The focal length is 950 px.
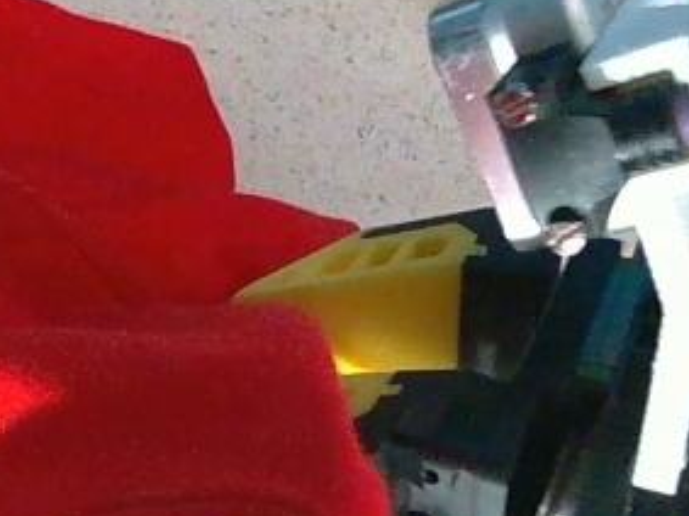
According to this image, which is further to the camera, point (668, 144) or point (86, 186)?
point (86, 186)

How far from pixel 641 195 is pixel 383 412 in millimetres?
59

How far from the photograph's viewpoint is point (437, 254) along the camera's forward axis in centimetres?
20.1

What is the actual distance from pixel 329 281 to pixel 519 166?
83 mm

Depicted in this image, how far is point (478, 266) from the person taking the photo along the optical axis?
0.626 ft

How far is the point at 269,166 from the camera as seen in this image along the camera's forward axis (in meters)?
0.397

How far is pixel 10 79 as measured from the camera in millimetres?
312

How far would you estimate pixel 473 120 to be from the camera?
0.130 meters

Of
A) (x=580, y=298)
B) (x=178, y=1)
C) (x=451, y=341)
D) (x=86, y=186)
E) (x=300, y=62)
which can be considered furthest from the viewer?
(x=300, y=62)

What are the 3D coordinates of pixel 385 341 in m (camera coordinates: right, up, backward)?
(0.009, -0.018, -0.206)

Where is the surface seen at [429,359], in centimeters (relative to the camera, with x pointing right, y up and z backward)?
(1.8, -2.2, -20.3)

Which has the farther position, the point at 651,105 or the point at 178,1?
the point at 178,1

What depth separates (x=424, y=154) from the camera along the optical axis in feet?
1.520

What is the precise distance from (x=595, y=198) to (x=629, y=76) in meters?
0.018

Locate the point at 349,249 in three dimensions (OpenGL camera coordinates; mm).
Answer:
(1, 2, -217)

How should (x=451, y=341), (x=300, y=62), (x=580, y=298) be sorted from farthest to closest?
(x=300, y=62), (x=451, y=341), (x=580, y=298)

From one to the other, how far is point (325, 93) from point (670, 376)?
309 millimetres

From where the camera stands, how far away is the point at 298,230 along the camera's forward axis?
319mm

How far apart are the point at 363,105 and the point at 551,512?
32.2cm

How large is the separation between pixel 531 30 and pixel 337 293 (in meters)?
0.095

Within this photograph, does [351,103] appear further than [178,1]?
Yes

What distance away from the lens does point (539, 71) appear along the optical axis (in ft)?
0.405

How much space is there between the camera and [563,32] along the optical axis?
4.80 inches
